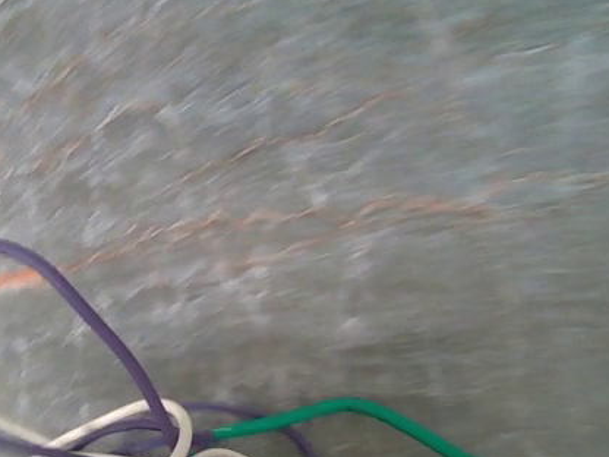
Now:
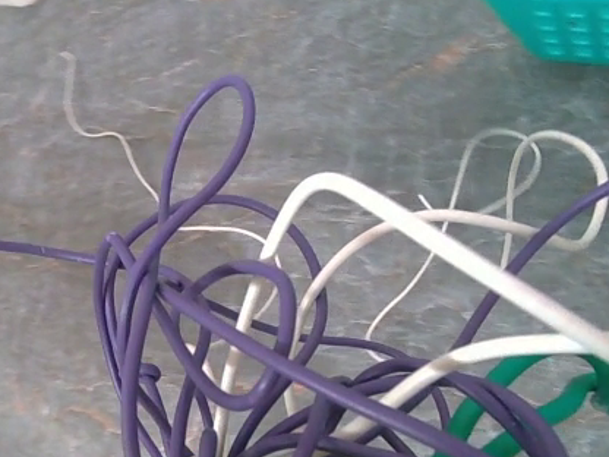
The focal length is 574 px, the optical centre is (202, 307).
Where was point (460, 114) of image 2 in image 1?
out of view
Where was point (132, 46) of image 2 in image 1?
out of view
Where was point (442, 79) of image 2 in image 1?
out of view
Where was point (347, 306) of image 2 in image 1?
out of view
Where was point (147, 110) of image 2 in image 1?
out of view
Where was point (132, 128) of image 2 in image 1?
out of view
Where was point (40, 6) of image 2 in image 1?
out of view
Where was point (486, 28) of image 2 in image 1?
out of view
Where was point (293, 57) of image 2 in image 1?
out of view
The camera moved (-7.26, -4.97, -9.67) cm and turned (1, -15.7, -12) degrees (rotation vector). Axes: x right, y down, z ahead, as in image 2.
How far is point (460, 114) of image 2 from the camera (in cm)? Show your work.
Same point in image 1: out of view, so can't triangulate
Estimated depth ≈ 26.7 cm
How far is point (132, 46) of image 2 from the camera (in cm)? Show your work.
Same point in image 1: out of view, so can't triangulate
Estimated depth ≈ 40.1 cm
